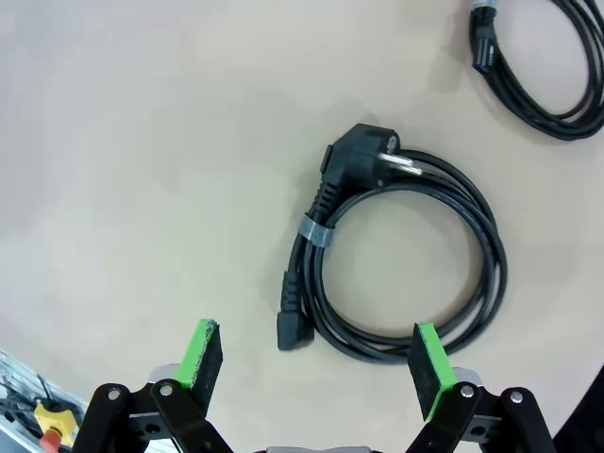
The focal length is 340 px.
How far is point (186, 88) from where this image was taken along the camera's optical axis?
0.214 metres

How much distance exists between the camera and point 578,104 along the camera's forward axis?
198mm

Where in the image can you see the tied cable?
(359, 163)

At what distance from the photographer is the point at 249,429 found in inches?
11.05

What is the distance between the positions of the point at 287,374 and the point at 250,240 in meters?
0.115

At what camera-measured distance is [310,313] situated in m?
0.232

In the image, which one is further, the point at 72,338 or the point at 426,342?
the point at 72,338

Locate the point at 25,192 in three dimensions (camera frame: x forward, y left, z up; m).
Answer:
(0.238, 0.255, 0.038)

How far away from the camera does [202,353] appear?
4.35 inches

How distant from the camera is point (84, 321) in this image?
264 mm

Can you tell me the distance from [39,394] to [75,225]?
54.6 centimetres

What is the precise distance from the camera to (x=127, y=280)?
9.86 inches

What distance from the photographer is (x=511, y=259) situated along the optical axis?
0.231 m

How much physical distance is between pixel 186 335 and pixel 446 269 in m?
0.209

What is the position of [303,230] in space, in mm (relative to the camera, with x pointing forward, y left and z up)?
(219, -1, 2)

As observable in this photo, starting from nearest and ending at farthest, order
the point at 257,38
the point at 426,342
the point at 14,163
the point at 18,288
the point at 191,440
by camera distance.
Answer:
the point at 191,440
the point at 426,342
the point at 257,38
the point at 14,163
the point at 18,288

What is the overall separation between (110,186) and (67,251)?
0.079 metres
